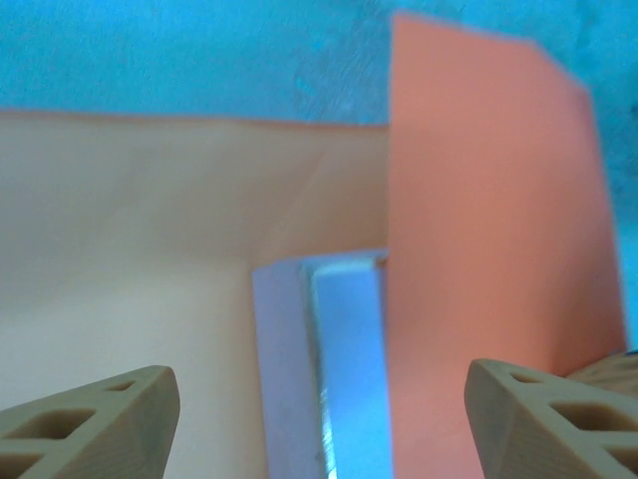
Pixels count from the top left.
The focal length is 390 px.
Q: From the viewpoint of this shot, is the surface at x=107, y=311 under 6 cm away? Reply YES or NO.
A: NO
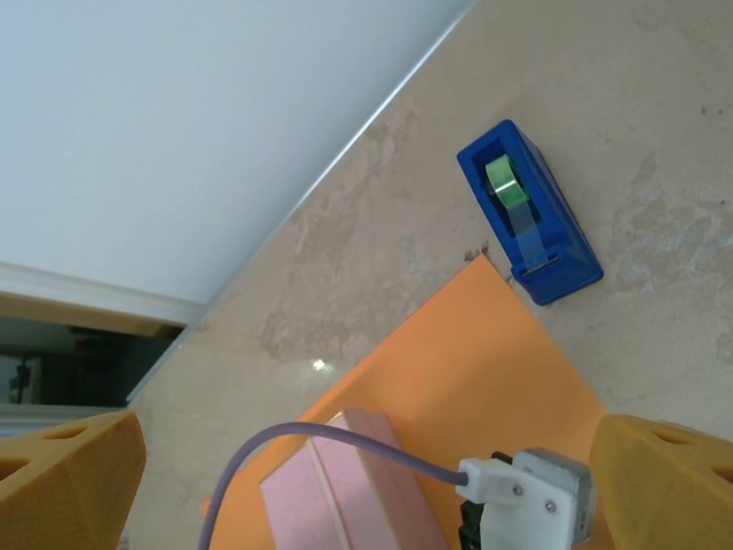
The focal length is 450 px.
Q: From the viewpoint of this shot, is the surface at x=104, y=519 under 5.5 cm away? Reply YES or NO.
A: NO
